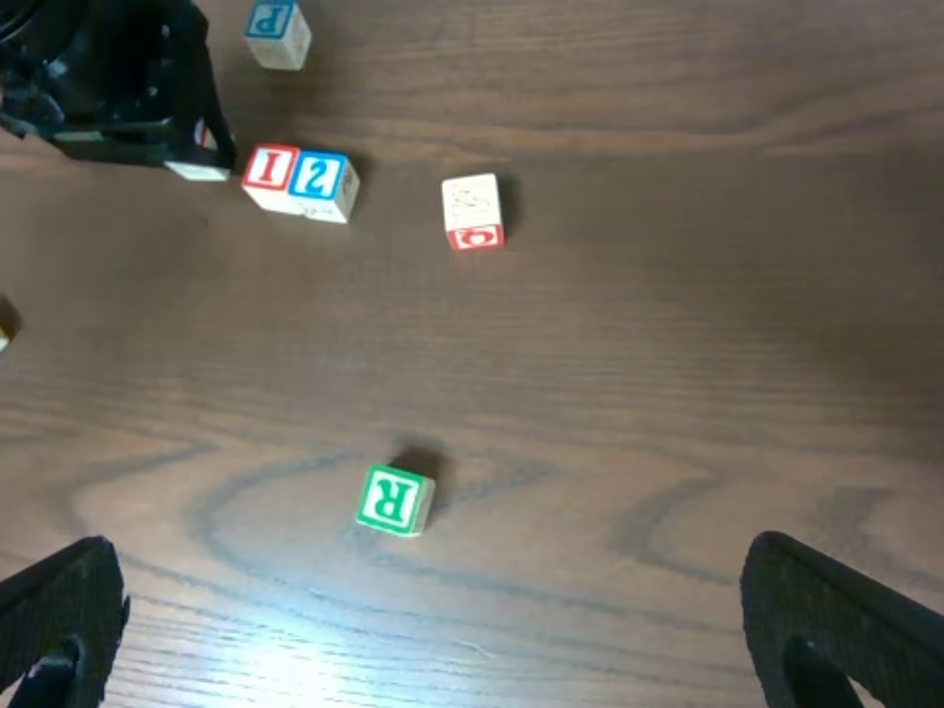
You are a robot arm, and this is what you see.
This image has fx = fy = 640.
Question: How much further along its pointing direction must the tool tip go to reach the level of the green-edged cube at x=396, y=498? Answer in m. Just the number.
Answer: 0.18

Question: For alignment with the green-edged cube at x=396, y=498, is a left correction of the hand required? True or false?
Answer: true

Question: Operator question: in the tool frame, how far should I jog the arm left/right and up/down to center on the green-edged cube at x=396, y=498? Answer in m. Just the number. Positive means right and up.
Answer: [-0.01, -0.12]

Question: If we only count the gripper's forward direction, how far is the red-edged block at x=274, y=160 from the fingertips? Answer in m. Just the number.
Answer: 0.32

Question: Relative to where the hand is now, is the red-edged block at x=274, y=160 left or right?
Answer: left

